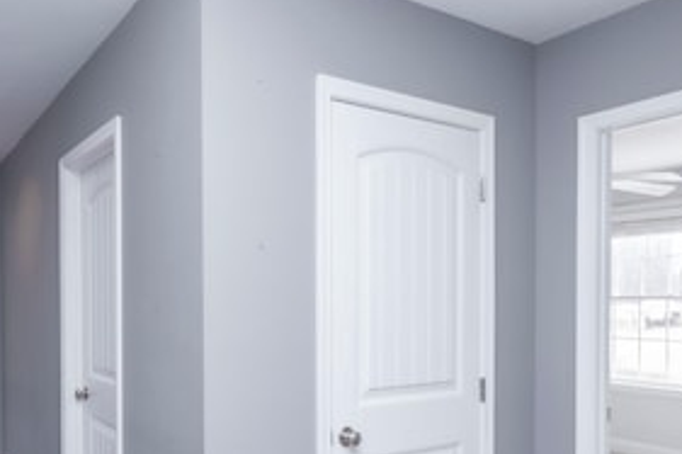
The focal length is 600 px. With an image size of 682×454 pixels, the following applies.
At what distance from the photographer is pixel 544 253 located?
2.76m

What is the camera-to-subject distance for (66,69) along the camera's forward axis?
107 inches

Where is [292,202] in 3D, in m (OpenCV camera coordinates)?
(-0.17, -0.07, 1.95)

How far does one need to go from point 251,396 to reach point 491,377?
113cm

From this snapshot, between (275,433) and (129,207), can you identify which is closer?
(275,433)

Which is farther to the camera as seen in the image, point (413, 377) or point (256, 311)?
point (413, 377)

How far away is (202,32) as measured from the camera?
1.79m

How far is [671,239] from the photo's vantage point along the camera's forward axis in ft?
19.7

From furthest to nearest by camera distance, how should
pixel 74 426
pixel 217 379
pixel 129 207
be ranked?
pixel 74 426
pixel 129 207
pixel 217 379

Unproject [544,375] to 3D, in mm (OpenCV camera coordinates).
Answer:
(819, 648, 2700)

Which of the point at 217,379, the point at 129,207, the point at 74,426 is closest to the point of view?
the point at 217,379

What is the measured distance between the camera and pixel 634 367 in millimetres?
6116

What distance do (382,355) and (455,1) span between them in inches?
52.3

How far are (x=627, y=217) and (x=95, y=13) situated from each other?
207 inches

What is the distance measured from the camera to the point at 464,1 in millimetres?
2475

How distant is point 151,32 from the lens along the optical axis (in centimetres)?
208

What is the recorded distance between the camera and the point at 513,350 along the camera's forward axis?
2635mm

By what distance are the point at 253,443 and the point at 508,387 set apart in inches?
49.4

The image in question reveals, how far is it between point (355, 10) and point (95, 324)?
1.72m

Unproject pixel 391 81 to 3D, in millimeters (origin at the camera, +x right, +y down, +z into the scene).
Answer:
(144, -493, 2286)

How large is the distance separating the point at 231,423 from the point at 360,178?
3.09 feet

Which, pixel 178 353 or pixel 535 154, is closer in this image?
pixel 178 353

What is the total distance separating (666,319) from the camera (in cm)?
596
